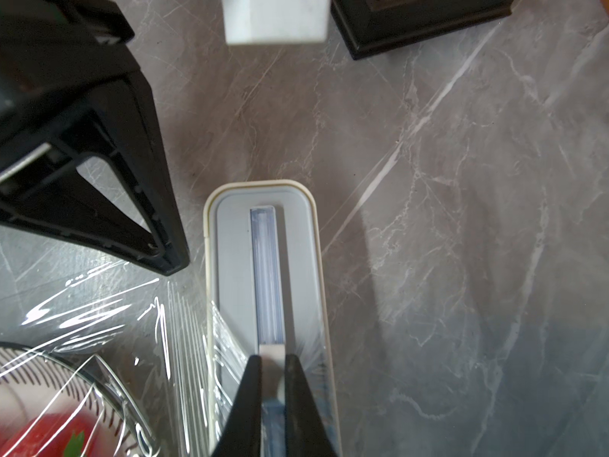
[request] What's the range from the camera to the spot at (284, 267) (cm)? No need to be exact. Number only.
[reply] 12
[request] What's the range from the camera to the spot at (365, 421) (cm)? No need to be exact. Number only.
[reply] 17
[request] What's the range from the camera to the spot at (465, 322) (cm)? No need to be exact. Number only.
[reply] 19
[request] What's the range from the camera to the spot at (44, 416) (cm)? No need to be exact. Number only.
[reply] 12
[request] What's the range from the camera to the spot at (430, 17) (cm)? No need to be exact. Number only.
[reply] 22
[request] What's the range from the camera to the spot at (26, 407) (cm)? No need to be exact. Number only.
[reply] 12
